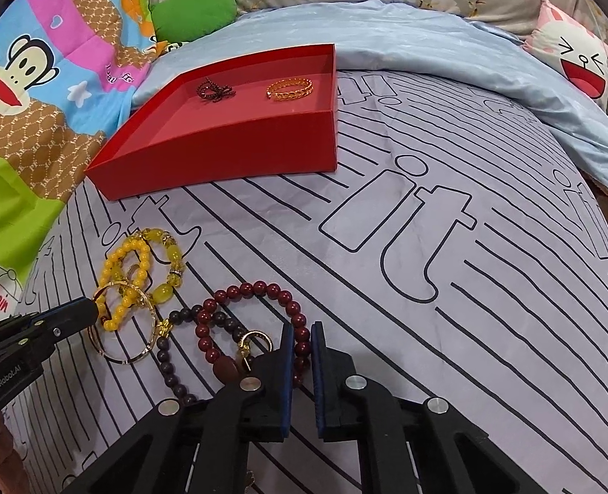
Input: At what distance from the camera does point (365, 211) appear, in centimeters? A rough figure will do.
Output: 16cm, roughly.
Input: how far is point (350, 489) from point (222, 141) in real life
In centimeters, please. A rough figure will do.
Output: The distance is about 22cm.
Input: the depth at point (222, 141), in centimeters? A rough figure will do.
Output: It's roughly 17cm from the lens.
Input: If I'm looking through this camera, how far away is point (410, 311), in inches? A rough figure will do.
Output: 5in from the camera.
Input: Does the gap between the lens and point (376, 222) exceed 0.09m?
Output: yes
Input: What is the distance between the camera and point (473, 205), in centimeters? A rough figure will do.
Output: 16cm or so.
